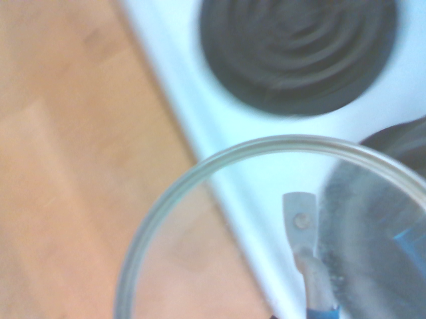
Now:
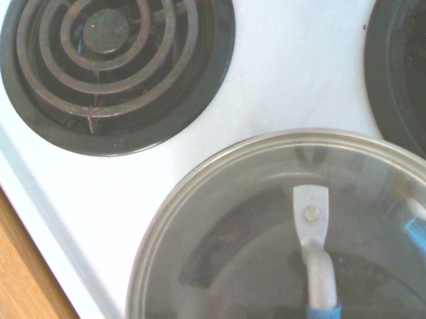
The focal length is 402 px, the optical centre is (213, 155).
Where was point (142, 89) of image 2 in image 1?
[317, 68]
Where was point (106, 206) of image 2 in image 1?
[278, 159]
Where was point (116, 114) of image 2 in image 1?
[295, 86]
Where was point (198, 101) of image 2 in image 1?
[363, 82]
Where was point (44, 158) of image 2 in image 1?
[228, 115]
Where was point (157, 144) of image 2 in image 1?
[324, 114]
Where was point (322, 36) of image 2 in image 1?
out of view
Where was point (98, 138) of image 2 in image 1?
[275, 104]
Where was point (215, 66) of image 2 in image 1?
[381, 56]
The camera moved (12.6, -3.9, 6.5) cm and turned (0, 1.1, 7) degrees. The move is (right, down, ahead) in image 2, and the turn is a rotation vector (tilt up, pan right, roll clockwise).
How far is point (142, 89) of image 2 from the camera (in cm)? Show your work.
Match in image 1: (317, 68)
Lens distortion: small
With the camera's turn undone = (317, 68) rotated by (0, -1.1, -7) degrees = (298, 57)
Parallax in x = 298 - 142 = 156 px
Pixels from centre = 298 - 213 = 85 px
Depth = (focal length * move right - pixels from centre * move ahead) / parallax = (402 * 12.6 - 85 * 6.5) / 156 = (5065.2 - 552.5) / 156 = 4512.7 / 156 = 28.9 cm
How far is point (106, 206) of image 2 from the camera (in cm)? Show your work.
Match in image 1: (278, 159)
Lens distortion: small
With the camera's turn undone = (278, 159) rotated by (0, -1.1, -7) degrees = (270, 152)
Parallax in x = 270 - 106 = 164 px
Pixels from centre = 270 - 213 = 57 px
Depth = (focal length * move right - pixels from centre * move ahead) / parallax = (402 * 12.6 - 57 * 6.5) / 164 = (5065.2 - 370.5) / 164 = 4694.7 / 164 = 28.6 cm
